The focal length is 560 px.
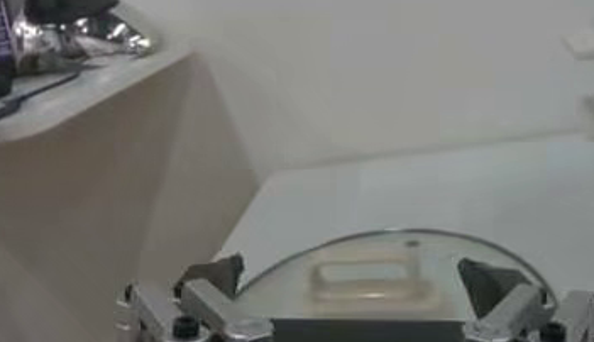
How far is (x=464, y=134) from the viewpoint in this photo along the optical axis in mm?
750

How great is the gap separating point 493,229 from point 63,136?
0.679 metres

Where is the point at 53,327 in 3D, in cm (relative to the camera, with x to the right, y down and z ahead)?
(-44.6, 28.5, 107.2)

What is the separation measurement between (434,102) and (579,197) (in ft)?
0.801

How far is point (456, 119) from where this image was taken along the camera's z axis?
746 mm

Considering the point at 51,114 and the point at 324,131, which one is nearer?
the point at 51,114

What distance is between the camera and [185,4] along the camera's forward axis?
0.775 meters

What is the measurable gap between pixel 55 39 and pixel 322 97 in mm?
362

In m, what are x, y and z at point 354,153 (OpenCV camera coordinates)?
(0.083, -0.026, 0.798)

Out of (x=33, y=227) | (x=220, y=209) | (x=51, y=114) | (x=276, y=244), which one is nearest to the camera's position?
(x=51, y=114)

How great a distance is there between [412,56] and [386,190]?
0.188m

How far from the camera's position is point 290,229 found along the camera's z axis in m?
0.647

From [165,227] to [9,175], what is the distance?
11.07 inches

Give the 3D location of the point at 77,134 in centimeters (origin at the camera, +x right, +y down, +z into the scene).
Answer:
(-34.6, -5.9, 89.8)

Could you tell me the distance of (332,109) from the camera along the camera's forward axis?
783 millimetres

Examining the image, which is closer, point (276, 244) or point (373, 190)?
point (276, 244)

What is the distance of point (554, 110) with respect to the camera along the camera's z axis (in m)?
0.711

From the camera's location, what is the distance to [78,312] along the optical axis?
1.043 meters

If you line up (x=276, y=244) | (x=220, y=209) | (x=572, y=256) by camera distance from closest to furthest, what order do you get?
(x=572, y=256) < (x=276, y=244) < (x=220, y=209)

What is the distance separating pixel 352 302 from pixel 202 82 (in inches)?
18.80

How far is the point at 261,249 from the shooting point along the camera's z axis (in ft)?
2.023

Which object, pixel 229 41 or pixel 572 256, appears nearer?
pixel 572 256

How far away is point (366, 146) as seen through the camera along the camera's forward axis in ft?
2.592
